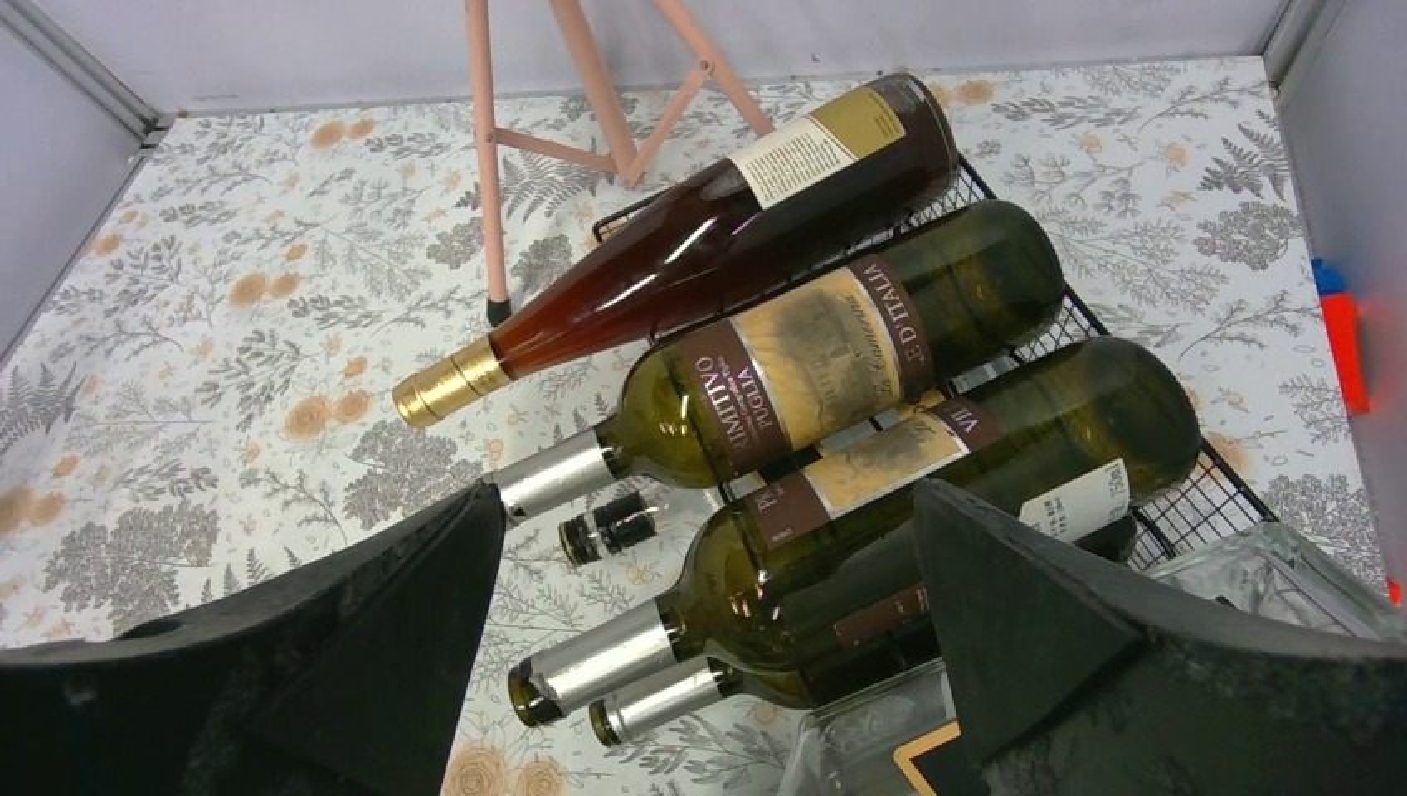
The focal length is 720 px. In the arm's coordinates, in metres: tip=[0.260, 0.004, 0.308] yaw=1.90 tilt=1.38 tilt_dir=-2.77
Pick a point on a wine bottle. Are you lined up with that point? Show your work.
Wine bottle: pixel (1067, 440)
Where the gripper would land, going straight down: (791, 633)
Gap right in the picture ≈ 0.112 m
Gap up in the picture ≈ 0.064 m
Picture right, in the arm's axes = (cos(yaw), sin(yaw)) = (cos(1.90), sin(1.90)) = (-0.323, 0.946)
Picture up, in the arm's axes = (-sin(yaw), cos(yaw)) = (-0.946, -0.323)
Move = gap right × picture right + gap up × picture up = 0.112 × (-0.323, 0.946) + 0.064 × (-0.946, -0.323) = (-0.097, 0.085) m
New position = tip + move = (0.260, 0.004) + (-0.097, 0.085) = (0.163, 0.089) m
Length of the move = √((-0.097)² + 0.085²) = 0.129 m
Lined up (within 0.02 m)? 0.129 ≥ 0.02, so no
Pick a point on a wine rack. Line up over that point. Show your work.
Wine rack: pixel (1208, 506)
Where the gripper would land, going straight down: (791, 633)
Gap right in the picture ≈ 0.230 m
Gap up in the picture ≈ 0.092 m
Picture right, in the arm's axes = (cos(yaw), sin(yaw)) = (cos(1.90), sin(1.90)) = (-0.323, 0.946)
Picture up, in the arm's axes = (-sin(yaw), cos(yaw)) = (-0.946, -0.323)
Move = gap right × picture right + gap up × picture up = 0.230 × (-0.323, 0.946) + 0.092 × (-0.946, -0.323) = (-0.161, 0.188) m
New position = tip + move = (0.260, 0.004) + (-0.161, 0.188) = (0.099, 0.192) m
Length of the move = √((-0.161)² + 0.188²) = 0.248 m
Already lined up (within 0.02 m)? 0.248 ≥ 0.02, so no
